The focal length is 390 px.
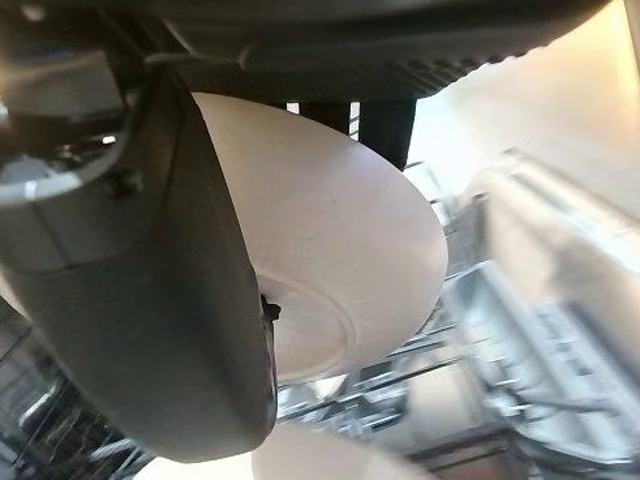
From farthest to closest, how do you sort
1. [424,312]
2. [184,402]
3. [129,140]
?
1. [424,312]
2. [184,402]
3. [129,140]

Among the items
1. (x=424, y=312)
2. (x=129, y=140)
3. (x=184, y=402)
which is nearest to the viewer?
(x=129, y=140)

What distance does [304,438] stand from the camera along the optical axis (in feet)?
0.376

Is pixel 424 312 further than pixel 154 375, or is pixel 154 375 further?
pixel 424 312

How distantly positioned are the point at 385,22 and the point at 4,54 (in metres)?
0.047

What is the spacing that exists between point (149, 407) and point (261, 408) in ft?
0.074

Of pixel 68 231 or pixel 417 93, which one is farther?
pixel 417 93

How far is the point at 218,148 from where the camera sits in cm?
7.1

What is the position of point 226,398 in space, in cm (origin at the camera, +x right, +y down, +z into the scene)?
(-1.7, 2.8, 7.0)

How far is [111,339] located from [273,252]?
3.3cm

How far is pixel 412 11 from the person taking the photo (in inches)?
2.16

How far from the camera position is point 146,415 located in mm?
69

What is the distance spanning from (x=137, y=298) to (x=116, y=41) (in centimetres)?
3.2

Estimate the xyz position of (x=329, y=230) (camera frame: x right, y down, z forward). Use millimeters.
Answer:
(2, -2, 81)

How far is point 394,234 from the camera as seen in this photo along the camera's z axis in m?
0.088

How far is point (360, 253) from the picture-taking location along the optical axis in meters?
0.086

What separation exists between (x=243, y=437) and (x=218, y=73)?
0.070 m

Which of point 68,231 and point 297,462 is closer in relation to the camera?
point 68,231

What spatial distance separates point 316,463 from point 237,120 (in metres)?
0.092

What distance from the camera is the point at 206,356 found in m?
0.062

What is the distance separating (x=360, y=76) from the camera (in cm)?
7.3

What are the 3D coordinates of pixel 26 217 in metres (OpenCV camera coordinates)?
(-0.035, -0.003, 0.045)

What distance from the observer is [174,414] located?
6.9 cm
